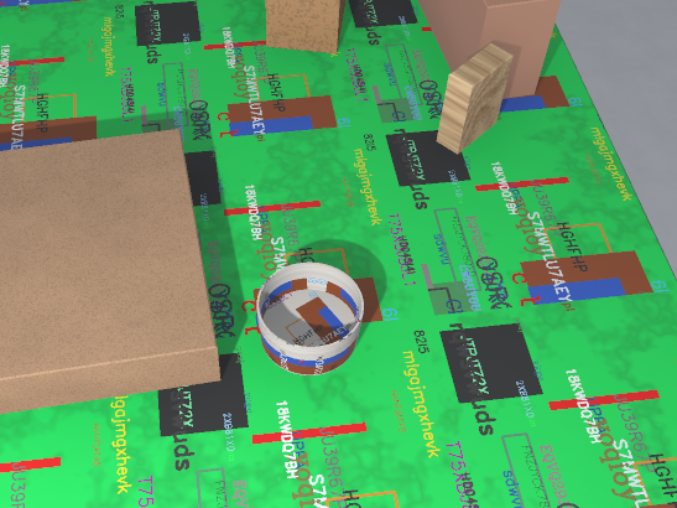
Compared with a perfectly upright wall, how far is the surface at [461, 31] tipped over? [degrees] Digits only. 0
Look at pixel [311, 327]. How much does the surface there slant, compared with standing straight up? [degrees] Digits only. 90
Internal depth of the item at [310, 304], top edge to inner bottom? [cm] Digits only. 2.1
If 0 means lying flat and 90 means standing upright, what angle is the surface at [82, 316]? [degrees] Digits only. 0
